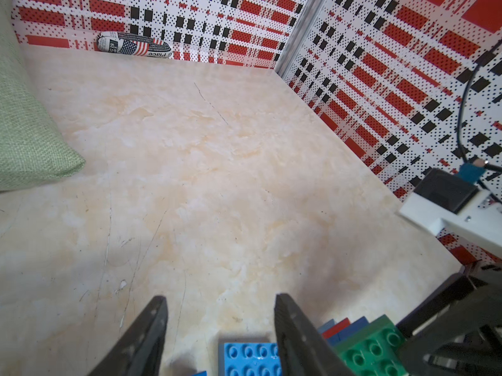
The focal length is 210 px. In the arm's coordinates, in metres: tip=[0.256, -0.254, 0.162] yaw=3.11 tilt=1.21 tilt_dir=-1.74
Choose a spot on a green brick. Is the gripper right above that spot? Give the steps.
Green brick: at (366, 350)
Going straight down, the gripper lands at: (167, 347)
Gap right in the picture ≈ 0.152 m
Gap up in the picture ≈ -0.006 m
Picture right, in the arm's axes = (cos(yaw), sin(yaw)) = (cos(3.11), sin(3.11)) = (-1.000, 0.032)
Picture up, in the arm's axes = (-sin(yaw), cos(yaw)) = (-0.032, -1.000)
Move = gap right × picture right + gap up × picture up = 0.152 × (-1.000, 0.032) + (-0.006) × (-0.032, -1.000) = (-0.152, 0.011) m
New position = tip + move = (0.256, -0.254) + (-0.152, 0.011) = (0.104, -0.243) m
Distance to move = √((-0.152)² + 0.011²) = 0.152 m
Lined up (within 0.02 m)? 0.152 ≥ 0.02, so no
